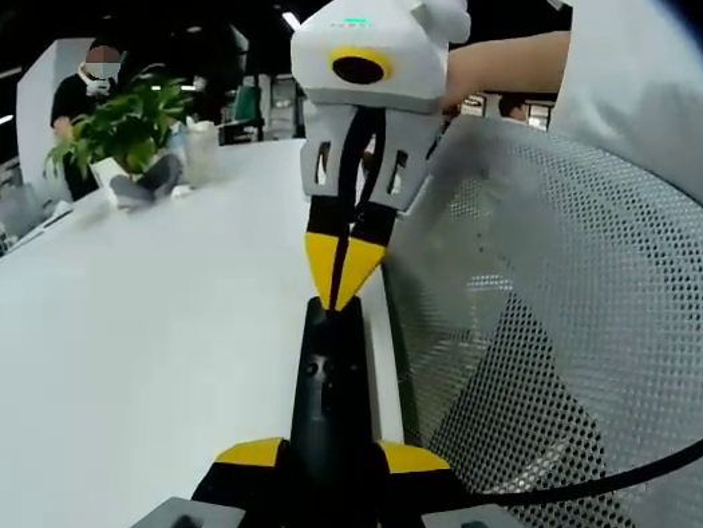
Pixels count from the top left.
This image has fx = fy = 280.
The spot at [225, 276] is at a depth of 24 centimeters.
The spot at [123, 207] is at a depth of 48 centimeters.
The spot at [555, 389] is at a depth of 11 centimeters.
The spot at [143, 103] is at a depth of 40 centimeters.
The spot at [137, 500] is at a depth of 7 centimeters.
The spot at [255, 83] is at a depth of 150 centimeters.
